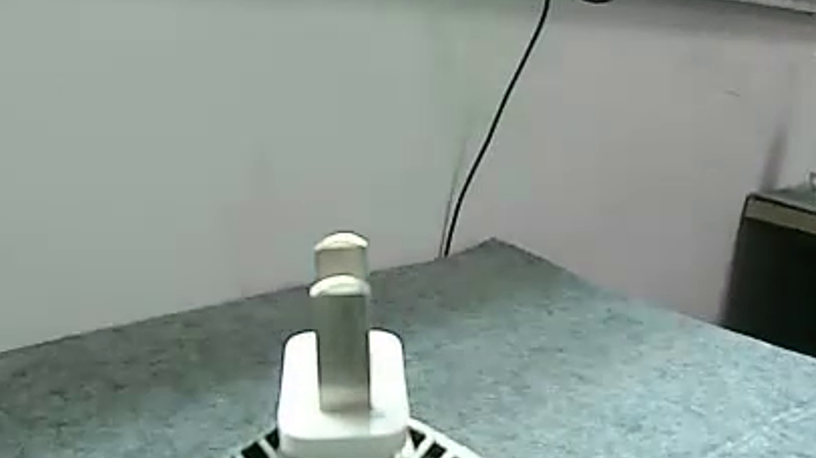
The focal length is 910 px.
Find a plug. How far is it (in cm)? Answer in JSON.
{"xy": [344, 402], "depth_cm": 12.0}
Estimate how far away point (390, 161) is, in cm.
69.6
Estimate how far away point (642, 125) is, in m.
0.951
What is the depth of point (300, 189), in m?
0.638
